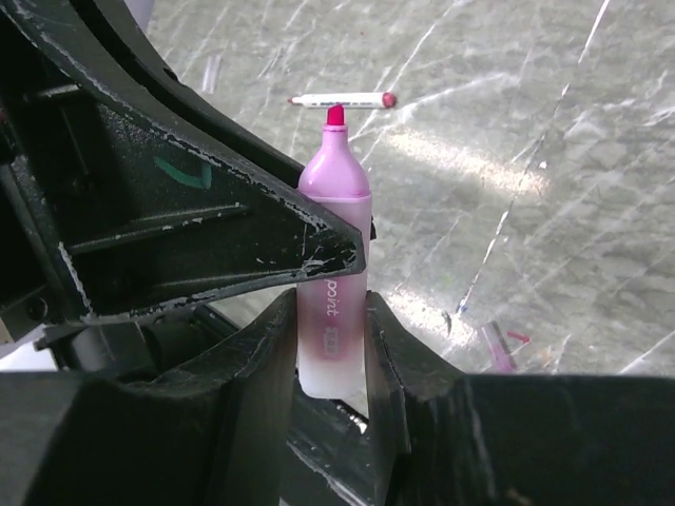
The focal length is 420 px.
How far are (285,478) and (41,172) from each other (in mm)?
388

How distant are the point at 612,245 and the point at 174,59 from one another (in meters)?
0.506

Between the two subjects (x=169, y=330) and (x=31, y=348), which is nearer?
(x=31, y=348)

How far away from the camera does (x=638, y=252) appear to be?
279mm

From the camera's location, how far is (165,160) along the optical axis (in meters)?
0.109

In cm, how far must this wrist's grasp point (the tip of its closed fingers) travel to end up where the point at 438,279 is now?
21.1

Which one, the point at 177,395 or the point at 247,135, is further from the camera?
the point at 247,135

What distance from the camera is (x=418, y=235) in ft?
1.156

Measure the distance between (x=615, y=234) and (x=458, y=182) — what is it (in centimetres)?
11.8

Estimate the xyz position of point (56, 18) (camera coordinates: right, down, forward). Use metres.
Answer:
(-0.068, -0.055, 0.097)

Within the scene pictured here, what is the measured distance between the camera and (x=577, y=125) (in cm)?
29.8

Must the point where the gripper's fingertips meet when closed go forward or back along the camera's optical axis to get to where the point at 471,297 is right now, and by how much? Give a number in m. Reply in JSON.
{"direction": "forward", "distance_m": 0.181}

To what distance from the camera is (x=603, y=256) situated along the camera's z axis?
0.288 m

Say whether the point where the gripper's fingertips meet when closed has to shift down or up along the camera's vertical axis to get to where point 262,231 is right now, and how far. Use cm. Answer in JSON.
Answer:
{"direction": "up", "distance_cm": 2.4}

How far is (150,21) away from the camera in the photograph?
528 mm

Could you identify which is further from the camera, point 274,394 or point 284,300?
point 284,300

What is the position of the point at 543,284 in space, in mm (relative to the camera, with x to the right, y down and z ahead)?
(147, 25, 306)

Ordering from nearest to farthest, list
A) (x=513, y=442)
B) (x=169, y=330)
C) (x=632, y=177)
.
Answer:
(x=513, y=442)
(x=632, y=177)
(x=169, y=330)

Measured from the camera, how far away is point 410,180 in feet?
1.170

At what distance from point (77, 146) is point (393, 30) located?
32.9 centimetres

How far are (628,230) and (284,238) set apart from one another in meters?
0.269

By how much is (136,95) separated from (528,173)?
11.20 inches

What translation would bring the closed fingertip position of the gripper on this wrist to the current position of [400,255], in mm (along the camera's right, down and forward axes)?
(53, -14, 211)

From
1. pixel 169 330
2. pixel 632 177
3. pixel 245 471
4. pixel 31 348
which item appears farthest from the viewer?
pixel 169 330

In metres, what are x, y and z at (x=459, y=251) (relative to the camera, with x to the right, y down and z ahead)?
(0.092, 0.001, 0.336)

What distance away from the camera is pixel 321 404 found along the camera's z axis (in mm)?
391

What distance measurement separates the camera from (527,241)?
31.2 centimetres
